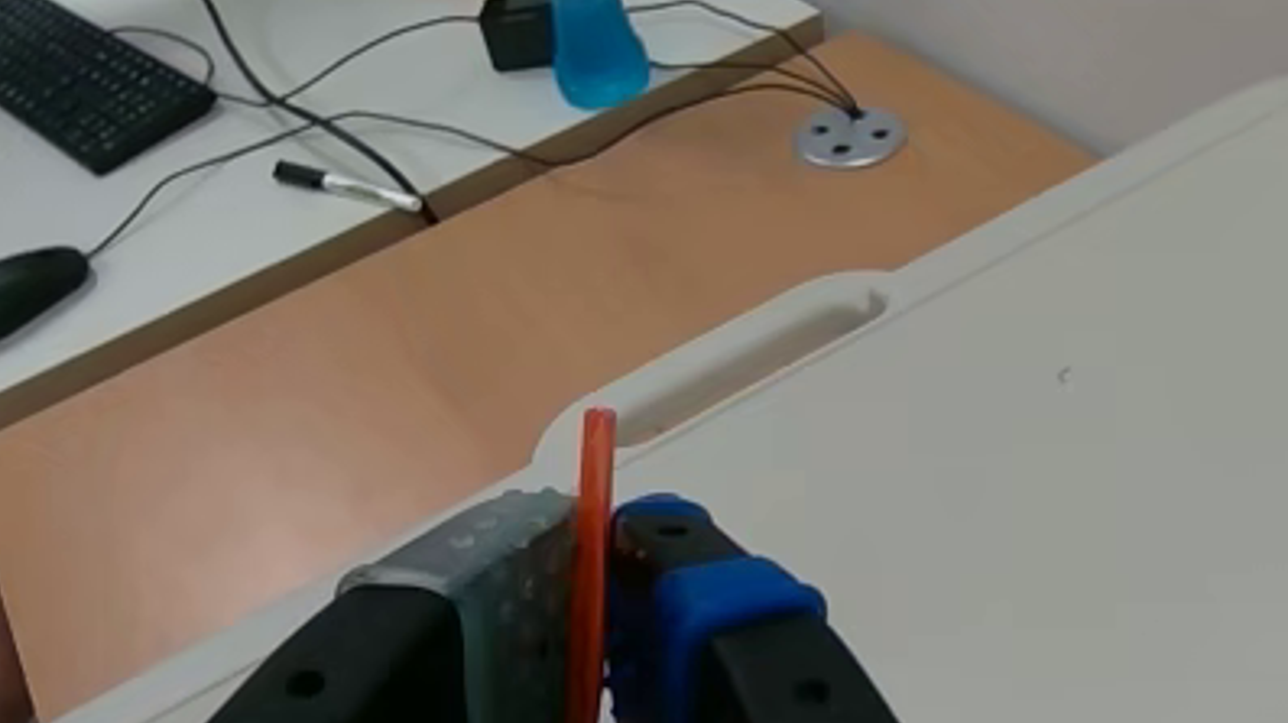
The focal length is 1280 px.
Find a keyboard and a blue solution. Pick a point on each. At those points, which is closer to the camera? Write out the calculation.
Keyboard: at (98, 98), depth: about 101.6 cm
Blue solution: at (605, 66), depth: about 91.6 cm
Depths: 91.6 < 101.6
Closer to the camera: blue solution
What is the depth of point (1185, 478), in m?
0.35
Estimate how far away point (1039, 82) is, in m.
0.83
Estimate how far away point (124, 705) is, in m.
0.34
